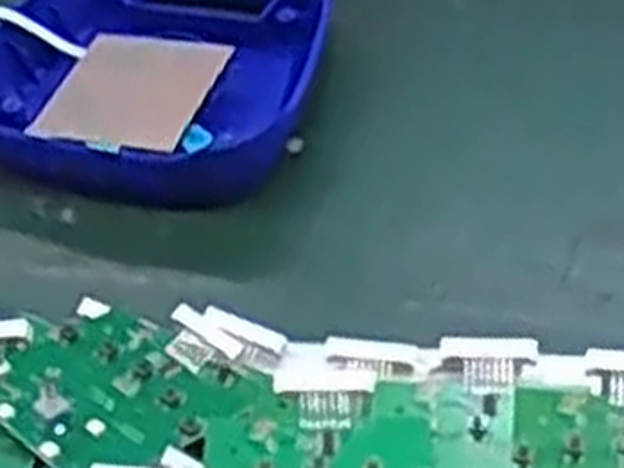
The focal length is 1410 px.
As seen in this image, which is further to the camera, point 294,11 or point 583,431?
point 294,11

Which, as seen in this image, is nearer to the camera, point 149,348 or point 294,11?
point 149,348

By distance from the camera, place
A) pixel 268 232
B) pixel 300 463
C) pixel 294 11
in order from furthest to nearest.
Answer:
pixel 294 11
pixel 268 232
pixel 300 463

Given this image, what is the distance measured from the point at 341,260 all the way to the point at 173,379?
122 mm

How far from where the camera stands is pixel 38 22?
72.9 centimetres

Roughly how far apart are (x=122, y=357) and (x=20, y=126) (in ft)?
0.645

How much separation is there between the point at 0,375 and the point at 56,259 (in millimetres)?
126

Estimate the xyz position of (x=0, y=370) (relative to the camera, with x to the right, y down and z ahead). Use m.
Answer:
(-0.115, 0.050, 0.515)

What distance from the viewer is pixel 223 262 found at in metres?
0.630

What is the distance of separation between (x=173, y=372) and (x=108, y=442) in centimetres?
4.9

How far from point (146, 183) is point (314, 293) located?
0.100 m

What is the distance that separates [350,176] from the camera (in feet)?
2.162

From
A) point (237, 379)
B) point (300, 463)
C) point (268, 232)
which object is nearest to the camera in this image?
point (300, 463)

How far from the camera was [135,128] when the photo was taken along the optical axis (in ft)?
2.165

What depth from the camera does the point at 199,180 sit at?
2.120 ft

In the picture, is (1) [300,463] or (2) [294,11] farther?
(2) [294,11]

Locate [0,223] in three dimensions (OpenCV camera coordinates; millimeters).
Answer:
(-145, -5, 653)

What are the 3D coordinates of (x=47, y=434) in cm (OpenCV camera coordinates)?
(-9.3, 7.0, 49.1)

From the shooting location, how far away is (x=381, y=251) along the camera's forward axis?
0.625 metres

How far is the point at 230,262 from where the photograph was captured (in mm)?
631

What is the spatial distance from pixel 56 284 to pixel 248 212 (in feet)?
0.310

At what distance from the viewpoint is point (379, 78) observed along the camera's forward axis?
70.2cm

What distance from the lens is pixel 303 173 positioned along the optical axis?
663 millimetres
